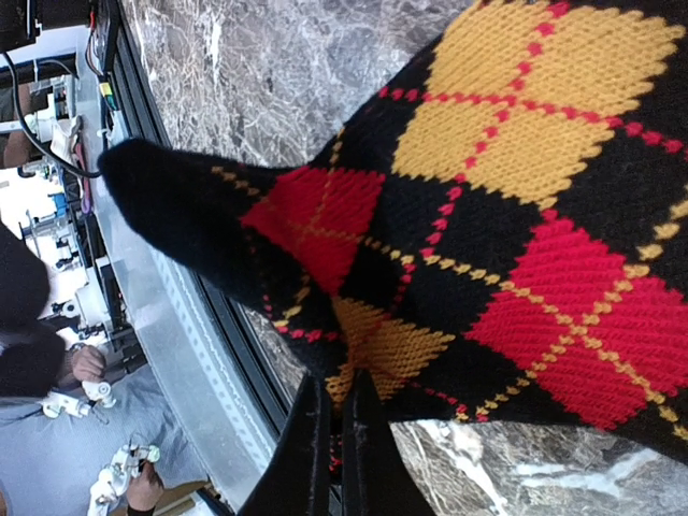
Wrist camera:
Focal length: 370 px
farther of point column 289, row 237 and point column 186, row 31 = point column 186, row 31
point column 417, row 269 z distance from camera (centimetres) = 7.5
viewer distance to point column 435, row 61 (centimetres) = 5.7
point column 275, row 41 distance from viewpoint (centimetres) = 10.3
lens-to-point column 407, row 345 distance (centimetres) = 8.3
